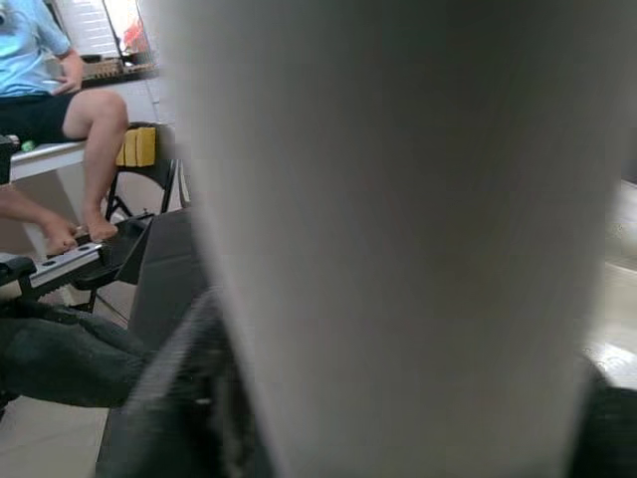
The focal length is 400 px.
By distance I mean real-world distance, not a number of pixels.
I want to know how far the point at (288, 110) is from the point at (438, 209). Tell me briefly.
About 0.6 inches apart.
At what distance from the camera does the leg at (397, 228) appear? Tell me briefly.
The leg at (397, 228) sits about 1.5 inches away.
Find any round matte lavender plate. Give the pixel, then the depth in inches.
I can't find the round matte lavender plate in this picture.
